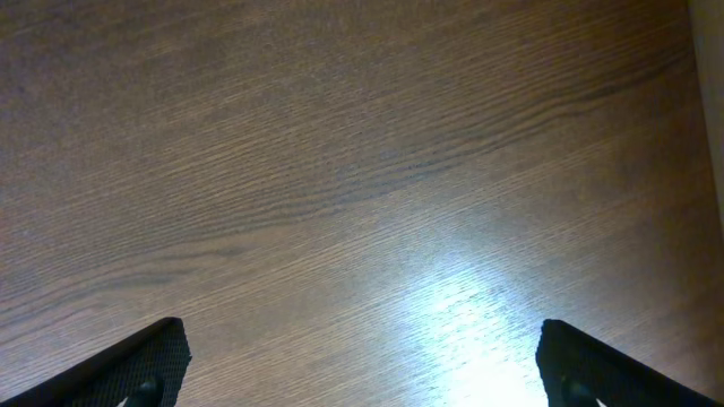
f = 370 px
Of the two, the surface at 591,243 and the surface at 214,49, which one is farther back? the surface at 591,243
Of the two, the surface at 720,200 and the surface at 283,57, which one is farther back? the surface at 720,200
Of the two, the surface at 293,23 and the surface at 567,118, which one is farther back? the surface at 567,118
Report the depth value at the surface at 293,94. No need to be exact. 239 mm
